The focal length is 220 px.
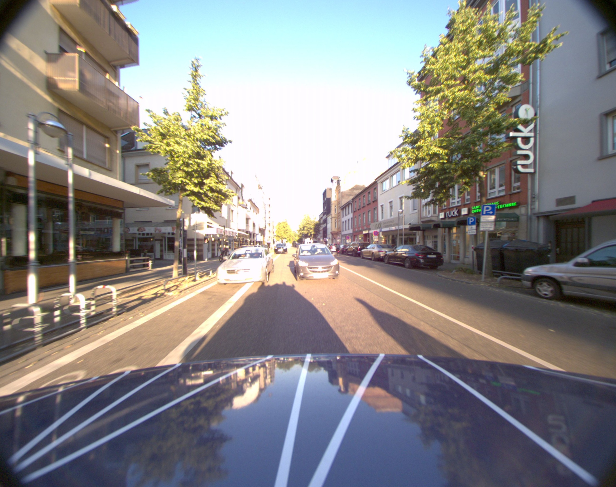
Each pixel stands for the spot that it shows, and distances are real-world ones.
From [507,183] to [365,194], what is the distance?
2275 cm

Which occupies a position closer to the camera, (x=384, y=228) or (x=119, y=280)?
(x=119, y=280)

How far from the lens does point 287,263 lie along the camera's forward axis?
17.1 meters

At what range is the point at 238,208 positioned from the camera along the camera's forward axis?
112 ft

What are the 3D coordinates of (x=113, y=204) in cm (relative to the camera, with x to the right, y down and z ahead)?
(-926, -194, 1024)

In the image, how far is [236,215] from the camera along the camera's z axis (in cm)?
3334

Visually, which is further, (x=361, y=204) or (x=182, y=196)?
(x=361, y=204)

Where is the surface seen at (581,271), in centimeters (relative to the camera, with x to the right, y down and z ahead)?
(632, 60, 502)

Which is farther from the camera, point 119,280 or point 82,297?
point 119,280

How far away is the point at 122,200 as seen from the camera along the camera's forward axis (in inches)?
397

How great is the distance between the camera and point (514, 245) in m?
8.79

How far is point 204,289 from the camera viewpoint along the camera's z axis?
26.6ft

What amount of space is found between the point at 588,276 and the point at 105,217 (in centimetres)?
1649

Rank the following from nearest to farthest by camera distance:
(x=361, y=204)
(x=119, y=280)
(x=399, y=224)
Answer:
1. (x=119, y=280)
2. (x=399, y=224)
3. (x=361, y=204)

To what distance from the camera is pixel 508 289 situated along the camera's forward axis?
25.1 feet

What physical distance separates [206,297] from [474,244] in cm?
1514

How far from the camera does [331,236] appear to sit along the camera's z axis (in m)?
63.7

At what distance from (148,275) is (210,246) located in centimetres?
1229

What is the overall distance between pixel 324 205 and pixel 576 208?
7062 cm

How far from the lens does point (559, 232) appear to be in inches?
374

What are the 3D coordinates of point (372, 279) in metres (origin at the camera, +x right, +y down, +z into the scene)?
(2.75, 1.45, 9.48)

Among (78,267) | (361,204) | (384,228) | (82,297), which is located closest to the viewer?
(82,297)

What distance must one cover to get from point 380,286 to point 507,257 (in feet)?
18.8
